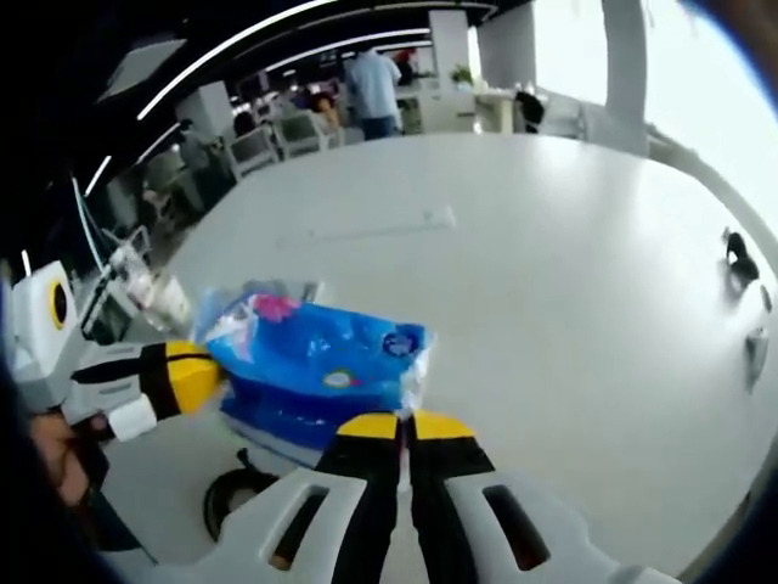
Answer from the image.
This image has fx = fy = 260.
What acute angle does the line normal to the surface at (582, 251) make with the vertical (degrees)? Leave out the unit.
0

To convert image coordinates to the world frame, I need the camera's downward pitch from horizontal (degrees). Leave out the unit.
47

